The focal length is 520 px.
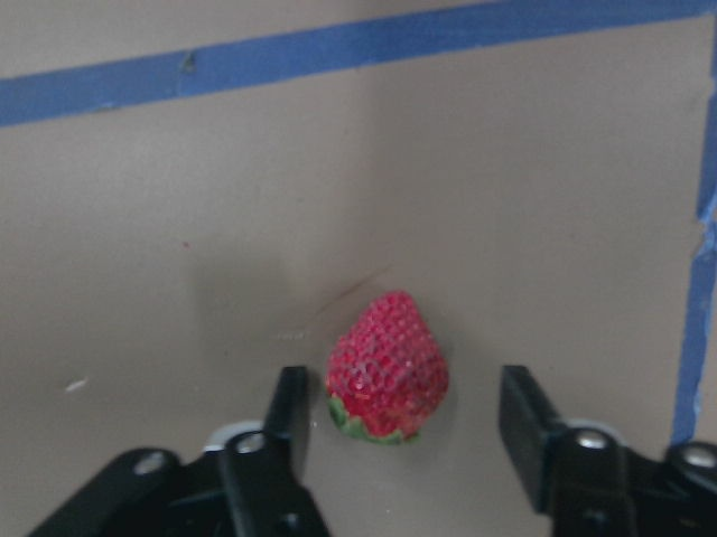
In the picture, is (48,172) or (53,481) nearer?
(48,172)

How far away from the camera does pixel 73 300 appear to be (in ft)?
0.433

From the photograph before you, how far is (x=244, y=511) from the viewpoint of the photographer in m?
0.081

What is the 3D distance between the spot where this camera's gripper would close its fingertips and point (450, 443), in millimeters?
27

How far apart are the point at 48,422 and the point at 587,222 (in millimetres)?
160

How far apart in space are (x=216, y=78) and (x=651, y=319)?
145 millimetres

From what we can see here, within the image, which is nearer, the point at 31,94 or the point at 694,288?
the point at 31,94

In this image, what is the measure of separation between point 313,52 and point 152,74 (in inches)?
1.43

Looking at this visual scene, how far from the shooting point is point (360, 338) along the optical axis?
0.137m

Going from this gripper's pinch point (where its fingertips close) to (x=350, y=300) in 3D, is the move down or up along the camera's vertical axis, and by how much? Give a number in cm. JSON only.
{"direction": "up", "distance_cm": 2.9}

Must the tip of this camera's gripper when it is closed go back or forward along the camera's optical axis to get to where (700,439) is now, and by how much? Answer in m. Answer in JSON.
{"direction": "forward", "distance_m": 0.030}

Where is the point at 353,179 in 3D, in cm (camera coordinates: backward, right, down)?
(-13.3, -0.4, -2.2)

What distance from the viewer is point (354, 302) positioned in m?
0.146

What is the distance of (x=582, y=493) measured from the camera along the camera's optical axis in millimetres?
84

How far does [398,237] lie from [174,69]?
0.221ft

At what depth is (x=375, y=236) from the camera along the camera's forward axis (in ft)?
0.459

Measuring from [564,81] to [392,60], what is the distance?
4.5cm

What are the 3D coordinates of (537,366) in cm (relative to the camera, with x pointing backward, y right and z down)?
(-16.4, 5.3, 3.1)

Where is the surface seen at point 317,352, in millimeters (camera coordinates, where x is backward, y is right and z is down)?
(-149, -14, 25)

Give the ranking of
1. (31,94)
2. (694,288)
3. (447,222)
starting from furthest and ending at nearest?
1. (694,288)
2. (447,222)
3. (31,94)

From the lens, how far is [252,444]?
0.107 meters

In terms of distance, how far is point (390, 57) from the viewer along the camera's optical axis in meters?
0.125

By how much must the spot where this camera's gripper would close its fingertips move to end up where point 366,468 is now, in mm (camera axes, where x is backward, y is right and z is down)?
(-8, -12, 26)

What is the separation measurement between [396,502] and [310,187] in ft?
0.362

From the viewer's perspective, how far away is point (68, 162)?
0.121m

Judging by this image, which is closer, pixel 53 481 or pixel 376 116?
pixel 376 116

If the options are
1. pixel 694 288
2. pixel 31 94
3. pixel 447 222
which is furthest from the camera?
pixel 694 288
